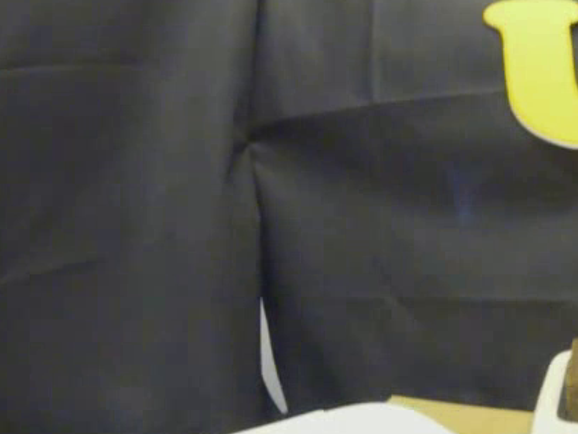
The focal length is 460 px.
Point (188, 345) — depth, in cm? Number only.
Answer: 85.7
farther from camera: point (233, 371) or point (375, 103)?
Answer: point (233, 371)
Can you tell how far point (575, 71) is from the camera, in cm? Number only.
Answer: 58.5
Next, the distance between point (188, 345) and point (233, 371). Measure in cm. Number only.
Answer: 13.2
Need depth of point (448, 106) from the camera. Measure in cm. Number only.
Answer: 71.3
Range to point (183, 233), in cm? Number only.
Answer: 87.8
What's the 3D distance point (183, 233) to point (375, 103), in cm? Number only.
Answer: 45.5
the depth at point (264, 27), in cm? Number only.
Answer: 96.3
